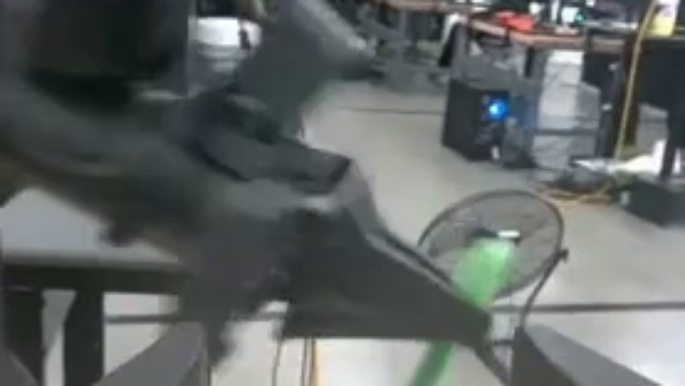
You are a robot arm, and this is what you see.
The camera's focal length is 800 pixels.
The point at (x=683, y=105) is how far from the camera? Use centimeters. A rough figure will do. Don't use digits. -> four hundred sixty-four centimetres
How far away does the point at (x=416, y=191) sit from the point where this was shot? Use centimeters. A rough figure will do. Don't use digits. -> four hundred sixty-six centimetres
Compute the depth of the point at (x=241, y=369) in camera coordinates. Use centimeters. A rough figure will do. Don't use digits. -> two hundred forty-eight centimetres
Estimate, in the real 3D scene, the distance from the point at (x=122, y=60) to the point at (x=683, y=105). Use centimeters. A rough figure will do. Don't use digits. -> four hundred eighty centimetres
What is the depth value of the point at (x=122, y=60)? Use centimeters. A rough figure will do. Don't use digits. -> twenty-nine centimetres
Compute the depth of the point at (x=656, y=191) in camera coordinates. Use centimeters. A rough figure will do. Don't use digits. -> four hundred fifty centimetres
